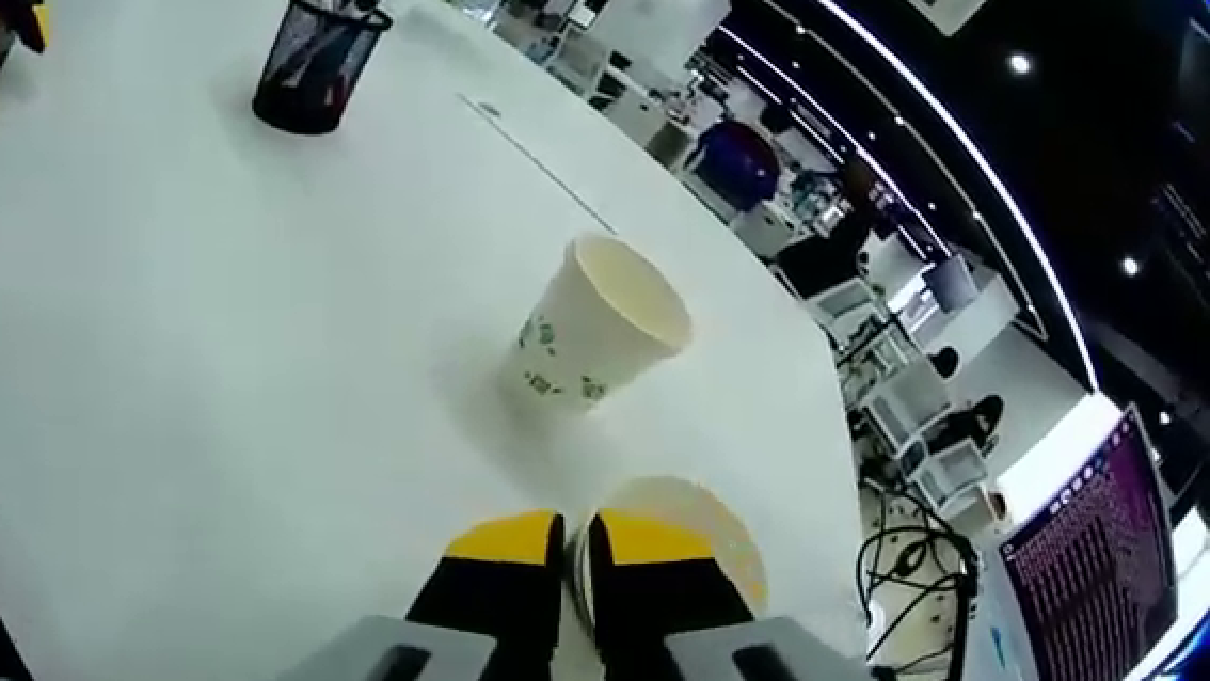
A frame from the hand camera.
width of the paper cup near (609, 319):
59 millimetres.
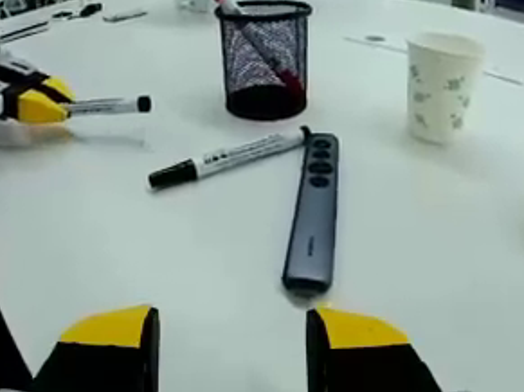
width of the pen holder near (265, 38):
73 millimetres.
